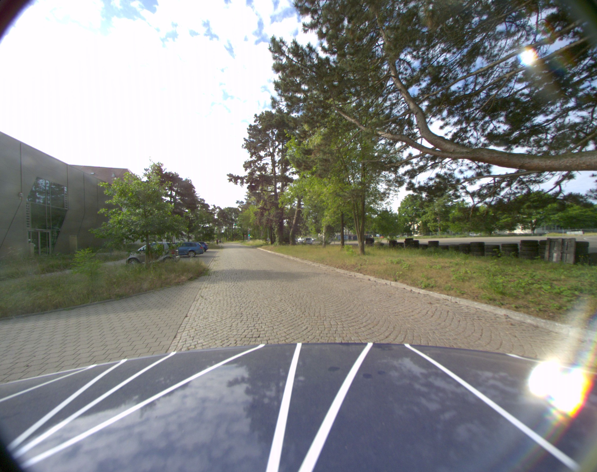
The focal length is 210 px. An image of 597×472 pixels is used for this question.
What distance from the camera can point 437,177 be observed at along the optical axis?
10.4 meters

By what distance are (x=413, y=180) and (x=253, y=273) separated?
9665 mm

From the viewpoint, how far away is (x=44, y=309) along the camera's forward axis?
4801 mm

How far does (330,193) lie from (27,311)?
11.0 metres

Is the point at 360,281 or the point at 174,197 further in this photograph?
the point at 174,197

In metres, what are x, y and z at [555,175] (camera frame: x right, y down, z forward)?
(6.57, -1.60, 5.37)

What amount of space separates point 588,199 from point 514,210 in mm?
2282

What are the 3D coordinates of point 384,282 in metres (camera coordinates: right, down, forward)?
(2.94, 1.51, 7.24)

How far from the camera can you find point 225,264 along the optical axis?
1483 centimetres

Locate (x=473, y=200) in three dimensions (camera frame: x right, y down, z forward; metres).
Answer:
(8.44, -1.84, 10.17)

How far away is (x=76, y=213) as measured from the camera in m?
23.9

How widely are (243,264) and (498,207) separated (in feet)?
45.5

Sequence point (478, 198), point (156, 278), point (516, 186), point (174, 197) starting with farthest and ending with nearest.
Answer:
point (174, 197), point (478, 198), point (516, 186), point (156, 278)

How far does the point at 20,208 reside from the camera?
1733 cm

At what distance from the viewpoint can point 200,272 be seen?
399 inches

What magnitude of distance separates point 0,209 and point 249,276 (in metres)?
21.6

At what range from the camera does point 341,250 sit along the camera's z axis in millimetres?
16501

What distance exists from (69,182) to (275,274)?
1123 inches

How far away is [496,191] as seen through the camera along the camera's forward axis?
29.7 feet

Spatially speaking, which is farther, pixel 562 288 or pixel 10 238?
pixel 10 238

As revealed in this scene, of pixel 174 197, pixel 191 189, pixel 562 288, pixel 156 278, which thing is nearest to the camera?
pixel 562 288

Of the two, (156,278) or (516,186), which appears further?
(516,186)

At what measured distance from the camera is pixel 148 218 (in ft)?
35.5
